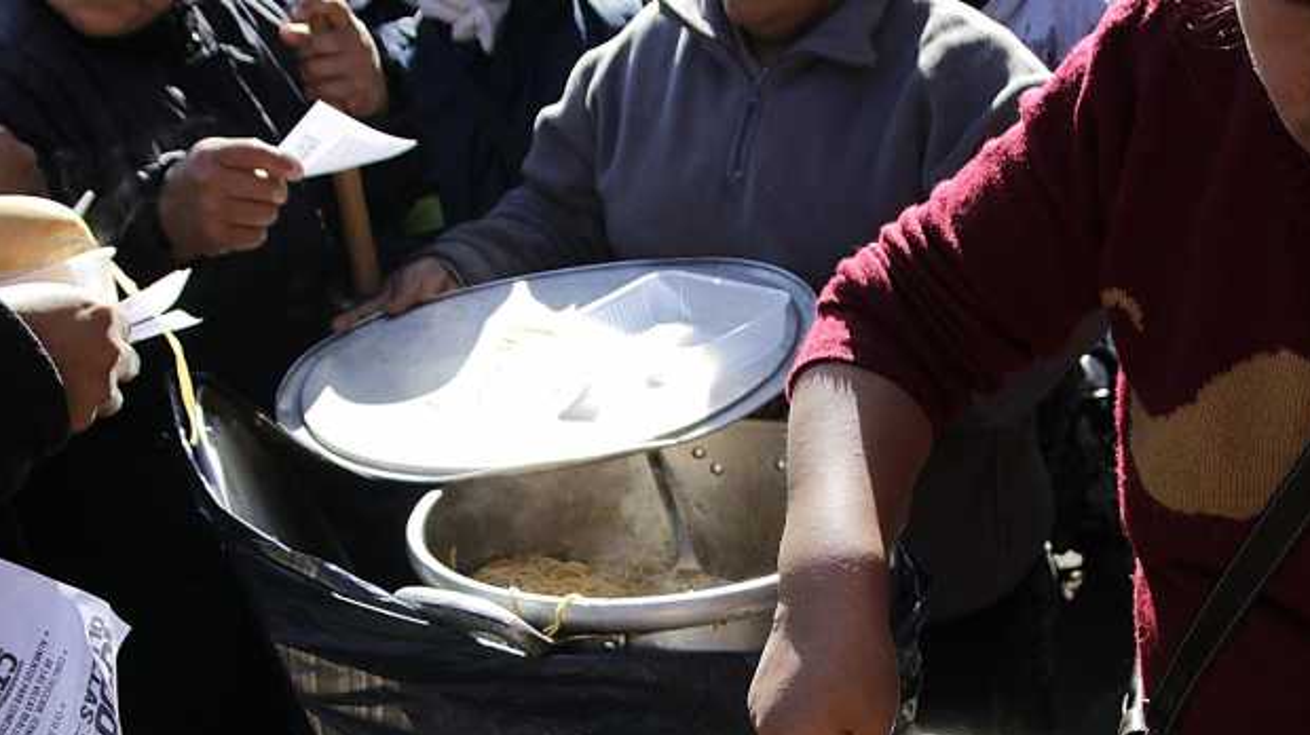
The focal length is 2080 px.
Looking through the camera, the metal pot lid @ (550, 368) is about 1.81m away.
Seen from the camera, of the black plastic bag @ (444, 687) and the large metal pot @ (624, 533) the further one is the large metal pot.
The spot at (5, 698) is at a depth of 1.43m.
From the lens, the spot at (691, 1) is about 2.02m away.
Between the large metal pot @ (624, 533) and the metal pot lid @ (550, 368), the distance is 0.18m.
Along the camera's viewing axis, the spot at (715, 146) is 1.99m out.
